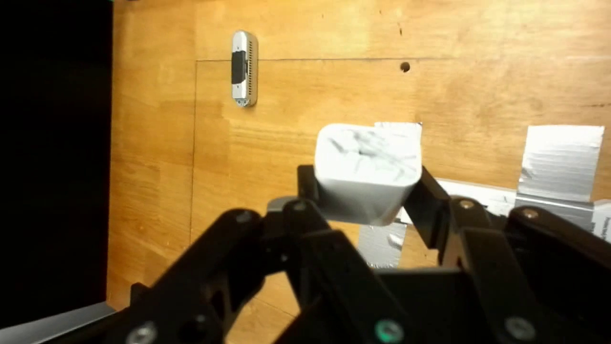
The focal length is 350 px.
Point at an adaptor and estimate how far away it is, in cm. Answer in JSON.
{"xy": [368, 160], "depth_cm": 14.6}
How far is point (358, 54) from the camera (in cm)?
35.9
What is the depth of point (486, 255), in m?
0.088
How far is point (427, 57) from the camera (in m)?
0.322
